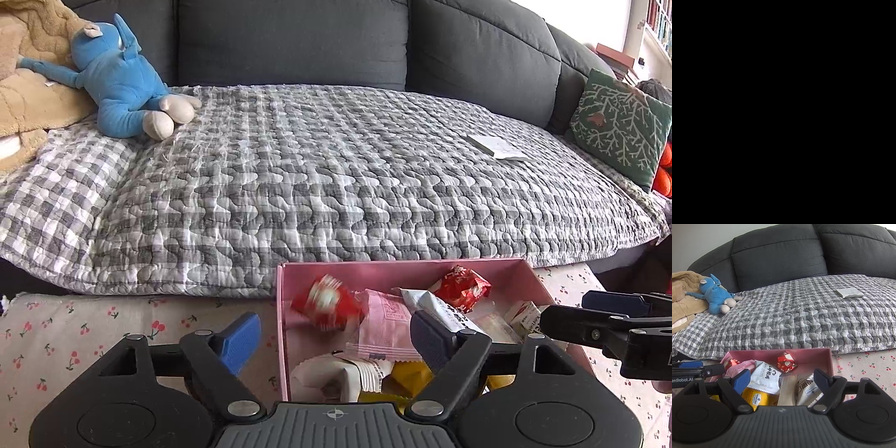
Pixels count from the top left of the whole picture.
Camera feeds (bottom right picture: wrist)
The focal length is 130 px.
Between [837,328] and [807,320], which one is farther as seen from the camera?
[807,320]

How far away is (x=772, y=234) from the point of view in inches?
24.27

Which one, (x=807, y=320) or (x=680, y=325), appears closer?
(x=807, y=320)

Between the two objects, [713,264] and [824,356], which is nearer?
[824,356]

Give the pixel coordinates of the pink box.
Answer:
(828,362)

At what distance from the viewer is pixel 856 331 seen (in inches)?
10.51

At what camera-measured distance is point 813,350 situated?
0.849 feet

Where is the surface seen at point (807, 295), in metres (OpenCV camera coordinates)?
(0.081, -0.143, 0.435)

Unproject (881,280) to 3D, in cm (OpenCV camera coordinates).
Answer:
(55.5, -32.3, 51.9)

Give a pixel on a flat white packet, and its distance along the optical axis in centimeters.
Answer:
(849, 292), 36.7 centimeters

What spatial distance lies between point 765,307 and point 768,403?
0.332 meters

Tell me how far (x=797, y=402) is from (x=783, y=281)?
2.159 ft

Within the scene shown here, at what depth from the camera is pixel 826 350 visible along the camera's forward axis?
253 millimetres

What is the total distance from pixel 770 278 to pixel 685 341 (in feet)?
1.810

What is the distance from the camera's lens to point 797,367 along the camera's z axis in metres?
0.278

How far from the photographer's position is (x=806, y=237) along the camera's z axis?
60.3cm

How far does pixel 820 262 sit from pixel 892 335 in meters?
0.594

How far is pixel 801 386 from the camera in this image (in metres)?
0.190

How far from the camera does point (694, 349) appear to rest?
16.03 inches
